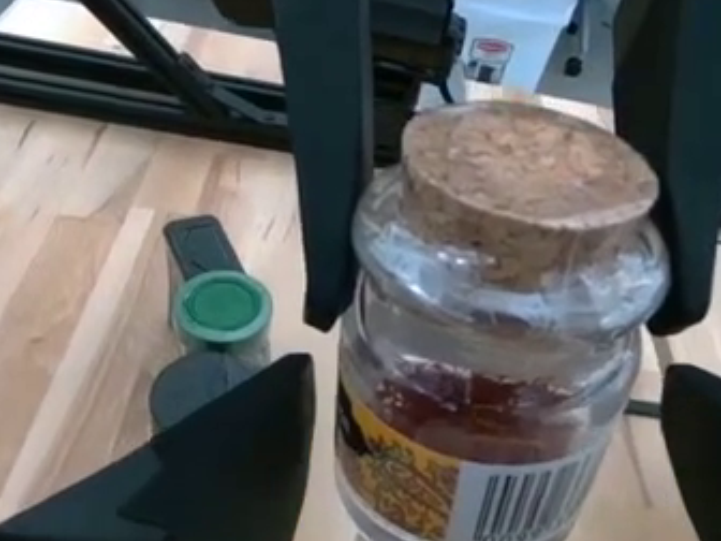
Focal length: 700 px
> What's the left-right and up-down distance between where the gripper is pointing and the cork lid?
0.1 centimetres to the right and 3.7 centimetres up.
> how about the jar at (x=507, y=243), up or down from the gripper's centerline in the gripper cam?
Up.
